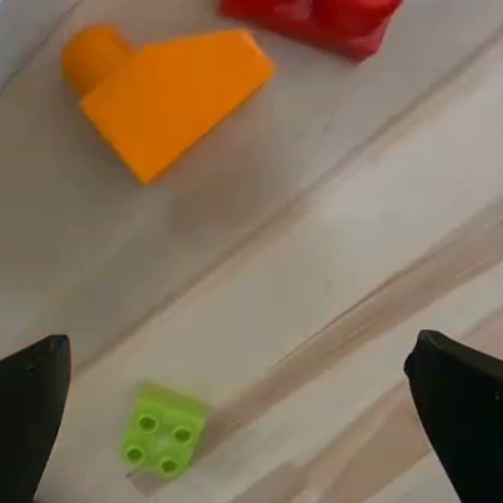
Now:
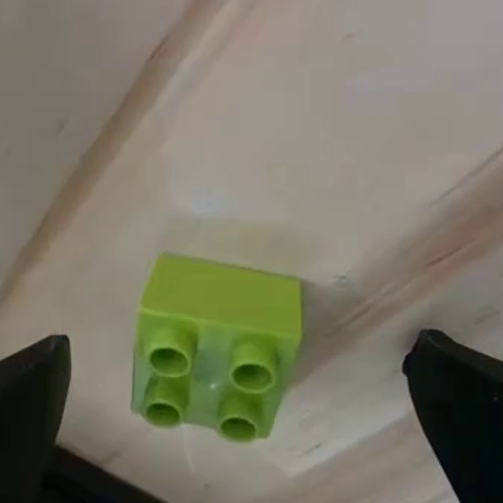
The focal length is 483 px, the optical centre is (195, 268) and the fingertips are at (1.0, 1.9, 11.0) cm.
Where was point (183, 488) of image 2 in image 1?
out of view
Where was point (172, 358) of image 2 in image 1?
[149, 423]
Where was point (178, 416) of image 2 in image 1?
[142, 456]
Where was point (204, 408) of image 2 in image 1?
[155, 454]
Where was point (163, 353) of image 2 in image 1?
[145, 420]
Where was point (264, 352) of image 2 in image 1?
[189, 424]
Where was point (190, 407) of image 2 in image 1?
[149, 452]
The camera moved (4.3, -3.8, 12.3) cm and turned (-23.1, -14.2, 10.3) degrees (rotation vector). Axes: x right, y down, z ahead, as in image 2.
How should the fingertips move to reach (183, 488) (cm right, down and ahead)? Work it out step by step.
Same point in image 1: out of view, so can't triangulate
Depth ≈ 15.8 cm
Right of the camera = (x − centre x) × depth ÷ focal length = (183 − 195) × 15.8 ÷ 483 = -0.4 cm
Down from the camera = (y − centre y) × depth ÷ focal length = (488 − 268) × 15.8 ÷ 483 = 7.2 cm
From the fingertips = (right, down, depth) − fingertips = (-0.4, 7.2, 15.8) − (1.0, 1.9, 11.0) = (-1.4, 5.3, 4.8) cm
Would the fingertips close on that exact spot? no
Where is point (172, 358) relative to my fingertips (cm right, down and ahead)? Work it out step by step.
Same point in image 1: (149, 423)
Lens distortion: small
Corrected for the turn = (149, 423) rotated by (23.1, 14.2, -10.3) degrees = (280, 218)
Shift in y = 218 − 358 = -140 px
Pixels from centre = 218 − 268 = -50 px
Depth = (focal length × move down − pixels from centre × move ahead) ÷ shift = (483 × (-3.8) − (-50) × 12.3) ÷ (-140) = (-1835.4 − (-615)) ÷ (-140) = -1220.4 ÷ (-140) = 8.7 cm
Right of the camera = (x − centre x) × depth ÷ focal length = (172 − 195) × 8.7 ÷ 483 = -0.4 cm
Down from the camera = (y − centre y) × depth ÷ focal length = (358 − 268) × 8.7 ÷ 483 = 1.6 cm
From the fingertips = (right, down, depth) − fingertips = (-0.4, 1.6, 8.7) − (1.0, 1.9, 11.0) = (-1.4, -0.3, -2.3) cm
Would the fingertips close on that exact spot? maybe
